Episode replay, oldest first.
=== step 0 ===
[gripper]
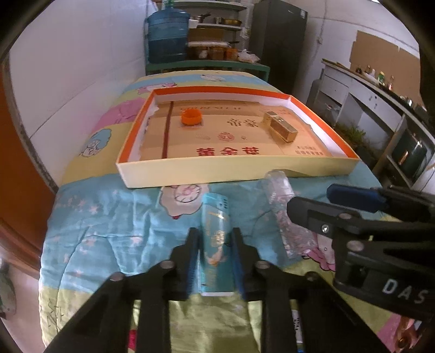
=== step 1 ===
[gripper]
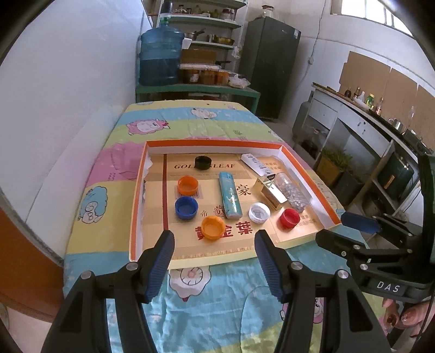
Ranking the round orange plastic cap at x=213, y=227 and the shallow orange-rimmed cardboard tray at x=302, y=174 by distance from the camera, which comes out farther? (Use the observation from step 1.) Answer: The shallow orange-rimmed cardboard tray is further away.
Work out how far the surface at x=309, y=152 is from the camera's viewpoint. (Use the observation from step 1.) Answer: The surface at x=309, y=152 sits about 1.395 m away.
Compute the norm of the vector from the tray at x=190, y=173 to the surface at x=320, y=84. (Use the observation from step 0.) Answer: roughly 1.626 m
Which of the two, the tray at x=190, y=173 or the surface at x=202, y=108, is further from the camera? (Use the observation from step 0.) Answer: It would be the surface at x=202, y=108.
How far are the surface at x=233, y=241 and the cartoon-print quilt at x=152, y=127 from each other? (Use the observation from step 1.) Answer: Around 0.360 m, point to point.
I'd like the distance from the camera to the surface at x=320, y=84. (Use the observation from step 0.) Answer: I'd say 1.060 m.
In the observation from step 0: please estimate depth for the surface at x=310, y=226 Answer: Its depth is about 0.087 m.
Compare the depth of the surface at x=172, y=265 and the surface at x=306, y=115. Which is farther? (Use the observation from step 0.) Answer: The farther one is the surface at x=306, y=115.
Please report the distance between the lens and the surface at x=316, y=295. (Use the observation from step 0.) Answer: Around 0.053 m.
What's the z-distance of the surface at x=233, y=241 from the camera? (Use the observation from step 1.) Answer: 0.206 m from the camera.
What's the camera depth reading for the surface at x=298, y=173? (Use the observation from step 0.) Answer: Around 0.172 m.
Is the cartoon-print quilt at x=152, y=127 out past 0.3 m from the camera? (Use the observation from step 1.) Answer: Yes.
